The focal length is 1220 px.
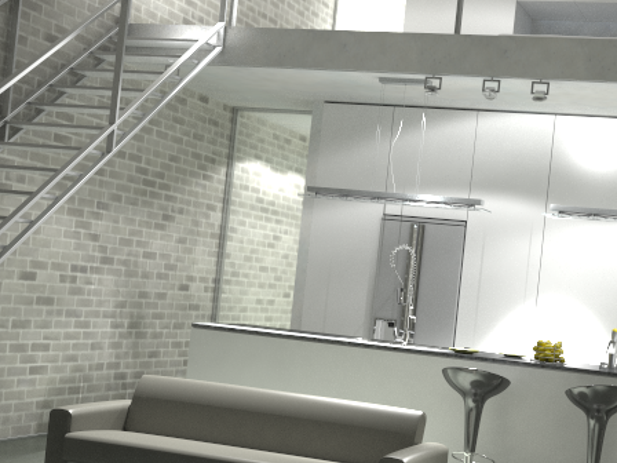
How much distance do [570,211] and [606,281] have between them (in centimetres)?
134

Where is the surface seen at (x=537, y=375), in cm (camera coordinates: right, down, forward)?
(156, 98, 819)

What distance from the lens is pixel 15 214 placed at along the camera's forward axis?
24.3 feet

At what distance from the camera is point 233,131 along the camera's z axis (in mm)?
12025

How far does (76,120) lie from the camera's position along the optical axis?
9567 millimetres

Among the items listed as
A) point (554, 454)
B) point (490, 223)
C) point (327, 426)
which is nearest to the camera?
point (327, 426)

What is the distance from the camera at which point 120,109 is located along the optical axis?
338 inches

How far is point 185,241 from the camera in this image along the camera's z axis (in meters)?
11.3

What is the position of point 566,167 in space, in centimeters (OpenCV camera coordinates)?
(216, -54, 1012)

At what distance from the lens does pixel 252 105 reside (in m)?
11.8

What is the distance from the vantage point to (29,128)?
347 inches

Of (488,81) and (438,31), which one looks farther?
(438,31)

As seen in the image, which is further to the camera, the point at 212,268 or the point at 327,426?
the point at 212,268

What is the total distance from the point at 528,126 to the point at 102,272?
3.74m

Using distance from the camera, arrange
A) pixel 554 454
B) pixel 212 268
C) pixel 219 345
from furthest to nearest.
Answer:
pixel 212 268 > pixel 219 345 > pixel 554 454

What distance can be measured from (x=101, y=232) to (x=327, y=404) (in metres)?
3.64

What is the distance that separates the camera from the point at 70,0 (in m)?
9.38

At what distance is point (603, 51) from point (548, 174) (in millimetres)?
1775

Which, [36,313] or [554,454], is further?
[36,313]

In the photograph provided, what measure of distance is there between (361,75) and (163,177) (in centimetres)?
231

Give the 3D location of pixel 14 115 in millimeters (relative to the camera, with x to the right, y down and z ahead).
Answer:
(-2041, -807, 8728)

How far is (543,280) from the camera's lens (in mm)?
10122

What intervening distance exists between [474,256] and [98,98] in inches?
132
